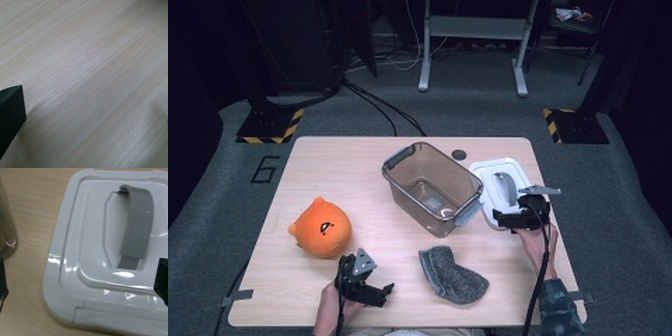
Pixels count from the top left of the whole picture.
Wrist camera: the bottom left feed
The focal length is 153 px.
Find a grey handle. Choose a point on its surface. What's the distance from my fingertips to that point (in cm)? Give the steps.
Where the fingertips would meet: at (78, 260), depth ~ 11.2 cm
Grey handle: at (136, 225), depth ~ 15.0 cm
Ahead = object depth - fingertip depth = 15.0 - 11.2 = 3.8 cm
Right of the fingertips ~ 6.1 cm
Down from the fingertips ~ -3.2 cm
Straight-line distance = sqrt(ahead**2 + right**2 + down**2) = sqrt(3.8**2 + 6.1**2 + (-3.2)**2) = 7.9 cm
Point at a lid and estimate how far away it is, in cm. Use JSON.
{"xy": [128, 248], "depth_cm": 15.4}
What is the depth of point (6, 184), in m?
0.271
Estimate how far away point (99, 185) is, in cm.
25.0
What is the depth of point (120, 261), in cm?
16.1
